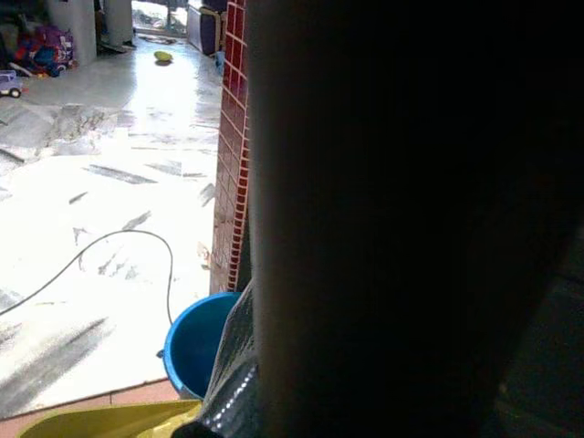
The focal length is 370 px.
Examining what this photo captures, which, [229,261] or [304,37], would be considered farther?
[229,261]

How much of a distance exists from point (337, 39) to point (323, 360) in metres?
0.060

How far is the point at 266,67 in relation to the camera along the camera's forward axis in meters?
0.069

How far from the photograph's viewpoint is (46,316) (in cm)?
100.7

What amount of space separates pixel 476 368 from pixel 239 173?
690 millimetres

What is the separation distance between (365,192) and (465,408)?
5.4cm

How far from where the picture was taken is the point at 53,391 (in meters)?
0.858

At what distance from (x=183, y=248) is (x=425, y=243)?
1.309 metres

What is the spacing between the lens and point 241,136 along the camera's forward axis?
719 mm

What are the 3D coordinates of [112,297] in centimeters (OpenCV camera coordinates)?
(-52.5, 23.6, 109.2)

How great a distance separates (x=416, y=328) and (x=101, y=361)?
3.436ft

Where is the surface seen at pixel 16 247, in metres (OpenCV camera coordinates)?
(-0.879, 0.099, 1.190)

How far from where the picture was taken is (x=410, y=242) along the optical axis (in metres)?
0.070

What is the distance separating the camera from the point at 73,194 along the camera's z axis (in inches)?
57.58

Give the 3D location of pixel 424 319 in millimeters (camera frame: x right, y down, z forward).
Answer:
(26, 20, 71)

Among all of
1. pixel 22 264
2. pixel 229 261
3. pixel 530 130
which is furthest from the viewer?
pixel 22 264

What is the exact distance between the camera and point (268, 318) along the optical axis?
0.079 m

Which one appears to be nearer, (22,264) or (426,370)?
(426,370)

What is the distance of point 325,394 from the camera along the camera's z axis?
7.3 centimetres

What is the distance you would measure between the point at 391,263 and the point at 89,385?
40.35 inches

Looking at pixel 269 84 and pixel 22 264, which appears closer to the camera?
pixel 269 84

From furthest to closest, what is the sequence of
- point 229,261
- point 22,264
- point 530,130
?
1. point 22,264
2. point 229,261
3. point 530,130

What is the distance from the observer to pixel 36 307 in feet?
3.365
